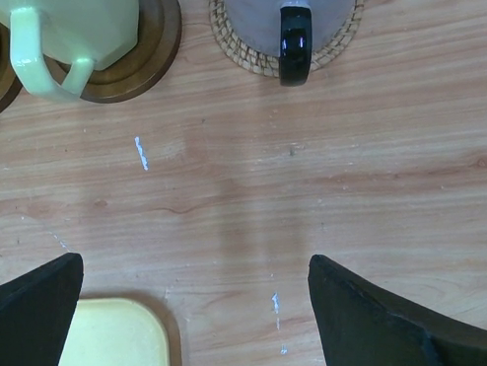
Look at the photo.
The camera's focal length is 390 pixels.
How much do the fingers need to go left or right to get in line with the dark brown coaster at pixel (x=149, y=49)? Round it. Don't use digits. four centimetres left
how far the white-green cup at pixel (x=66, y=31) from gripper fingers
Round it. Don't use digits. fifteen centimetres
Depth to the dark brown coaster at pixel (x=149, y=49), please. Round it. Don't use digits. twenty-seven centimetres
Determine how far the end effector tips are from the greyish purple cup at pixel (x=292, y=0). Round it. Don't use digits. fourteen centimetres
